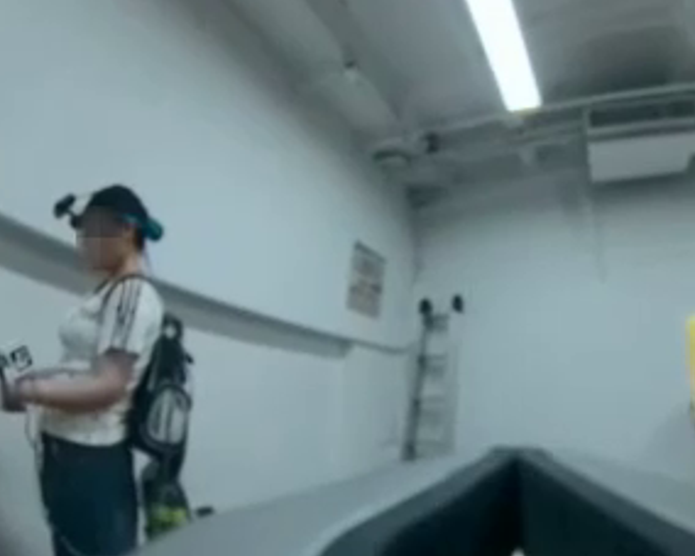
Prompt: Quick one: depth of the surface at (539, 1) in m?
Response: 1.77

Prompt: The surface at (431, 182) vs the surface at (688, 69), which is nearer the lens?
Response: surface at (688, 69)

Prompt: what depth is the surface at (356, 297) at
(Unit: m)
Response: 2.90

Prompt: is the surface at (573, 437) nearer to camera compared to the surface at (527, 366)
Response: yes

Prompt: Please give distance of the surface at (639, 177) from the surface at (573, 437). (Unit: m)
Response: 2.37

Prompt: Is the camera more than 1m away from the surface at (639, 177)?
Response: yes

